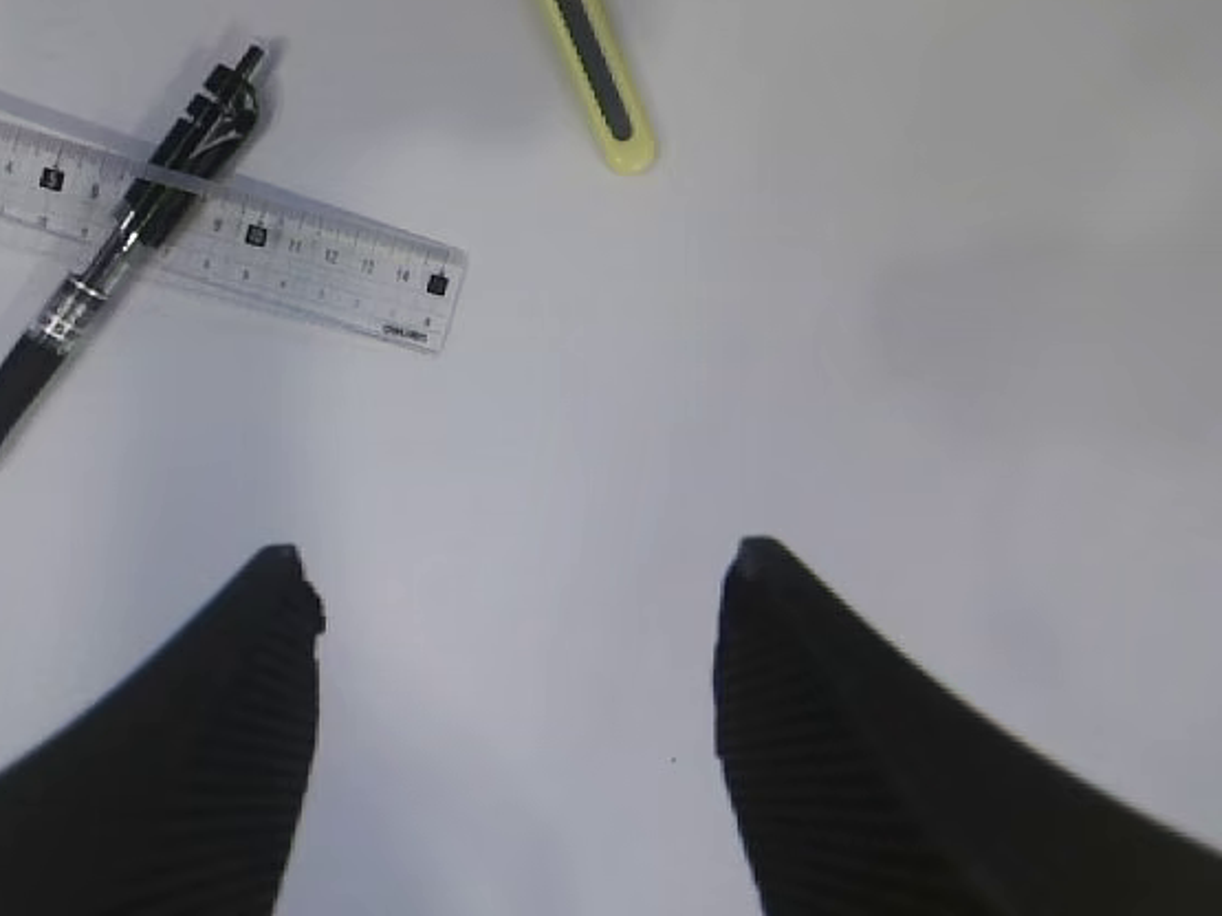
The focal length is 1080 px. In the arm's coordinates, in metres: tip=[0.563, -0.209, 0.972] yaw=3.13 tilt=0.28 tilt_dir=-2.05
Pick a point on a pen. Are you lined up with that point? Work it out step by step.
Pen: pixel (216, 124)
Going straight down, the gripper lands at: (415, 321)
Gap right in the image: about -0.050 m
Gap up in the image: about 0.052 m
Image right, in the arm's axes = (cos(yaw), sin(yaw)) = (cos(3.13), sin(3.13)) = (-1.000, 0.012)
Image up, in the arm's axes = (-sin(yaw), cos(yaw)) = (-0.012, -1.000)
Move = gap right * image right + gap up * image up = -0.050 * (-1.000, 0.012) + 0.052 * (-0.012, -1.000) = (0.049, -0.053) m
Goal = tip + move = (0.563, -0.209) + (0.049, -0.053) = (0.612, -0.262) m
Length of the move = sqrt(0.049^2 + (-0.053)^2) = 0.072 m
Lined up (within 0.02 m)? 0.072 >= 0.02, so no
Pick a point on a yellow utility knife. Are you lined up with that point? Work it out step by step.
Yellow utility knife: pixel (577, 23)
Going straight down, the gripper lands at: (415, 321)
Gap right in the image: about 0.044 m
Gap up in the image: about 0.080 m
Image right, in the arm's axes = (cos(yaw), sin(yaw)) = (cos(3.13), sin(3.13)) = (-1.000, 0.012)
Image up, in the arm's axes = (-sin(yaw), cos(yaw)) = (-0.012, -1.000)
Move = gap right * image right + gap up * image up = 0.044 * (-1.000, 0.012) + 0.080 * (-0.012, -1.000) = (-0.045, -0.079) m
Goal = tip + move = (0.563, -0.209) + (-0.045, -0.079) = (0.518, -0.288) m
Length of the move = sqrt((-0.045)^2 + (-0.079)^2) = 0.091 m
Lined up (within 0.02 m)? 0.091 >= 0.02, so no
